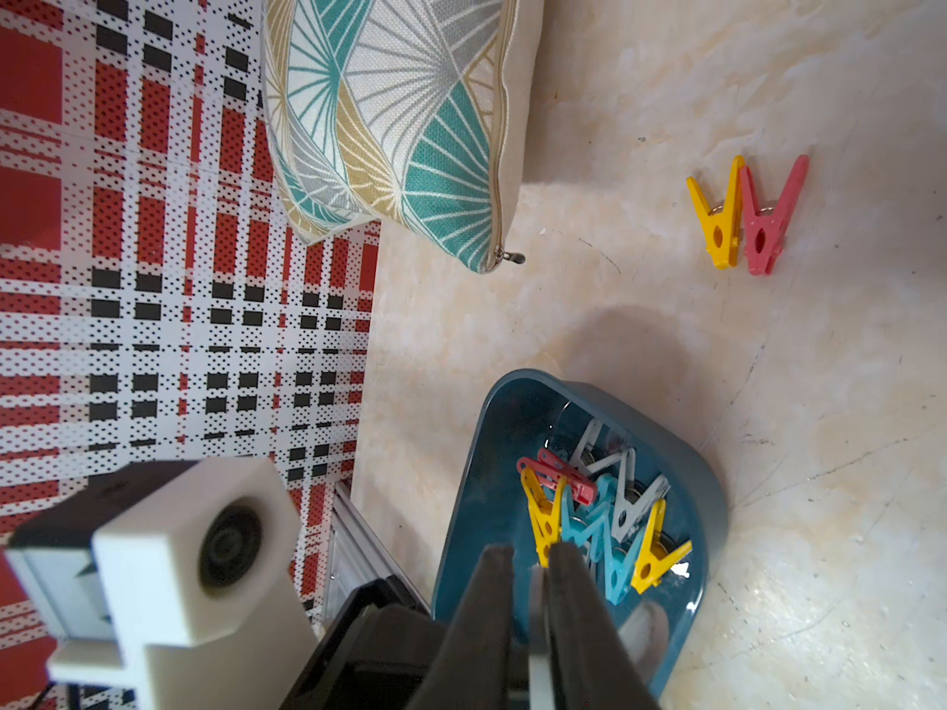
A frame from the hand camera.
<question>With depth held fixed, what translation aligns the gripper with the yellow clothespin at (720, 225)?</question>
<answer>10.1 centimetres right; 4.8 centimetres up</answer>
<question>fingertips to the yellow clothespin at (720, 225), forward component along the tool axis only?</question>
<answer>16.1 centimetres</answer>
<question>What lateral and vertical jog brings the TCP onto the line toward the patterned pillow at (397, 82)?</question>
<answer>7.7 centimetres left; 11.3 centimetres up</answer>
<question>Compute the lateral displacement of the red clothespin at (547, 467) from the center of the fingertips.</question>
<answer>1.0 centimetres right</answer>
<question>Can you tell me the distance from the gripper's fingers to the yellow peg at (543, 511)?</question>
<answer>18.1 centimetres</answer>
<question>The red clothespin at (547, 467) — how far ahead of the fingertips along the approach axis?</question>
<answer>14.8 centimetres</answer>
